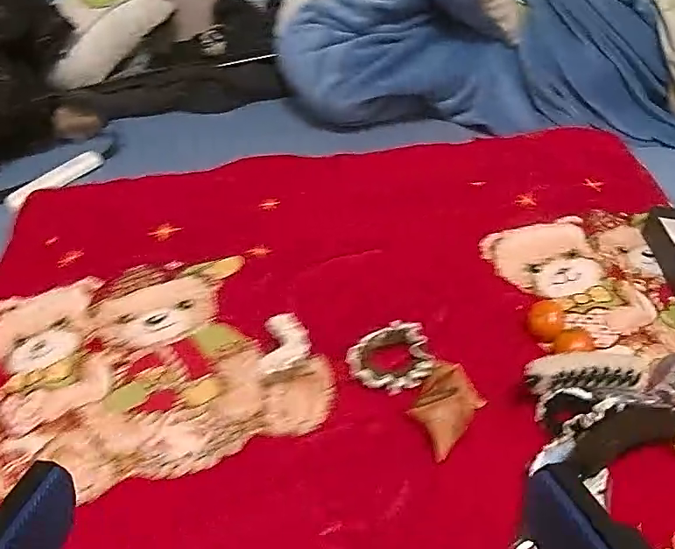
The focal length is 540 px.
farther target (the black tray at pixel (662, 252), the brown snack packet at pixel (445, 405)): the black tray
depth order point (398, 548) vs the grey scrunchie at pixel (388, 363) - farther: the grey scrunchie at pixel (388, 363)
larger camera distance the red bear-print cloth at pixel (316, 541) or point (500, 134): point (500, 134)
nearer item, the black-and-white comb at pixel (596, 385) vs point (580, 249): the black-and-white comb at pixel (596, 385)
